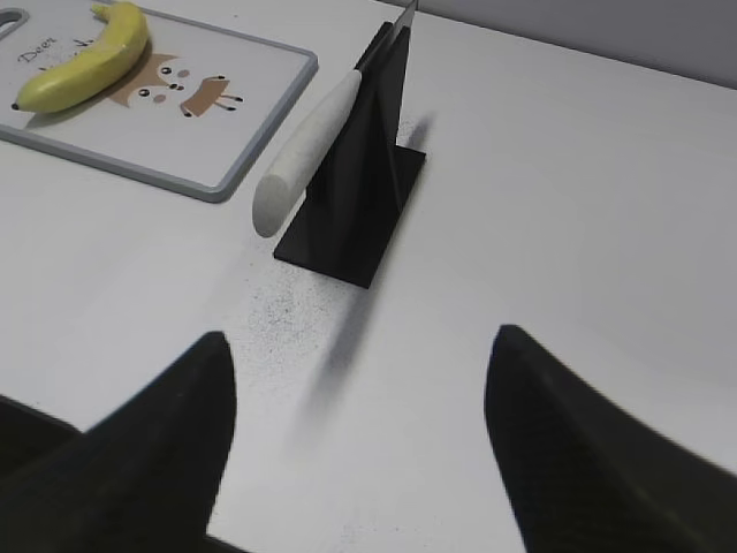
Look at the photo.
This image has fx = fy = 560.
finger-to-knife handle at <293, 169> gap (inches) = 6.7
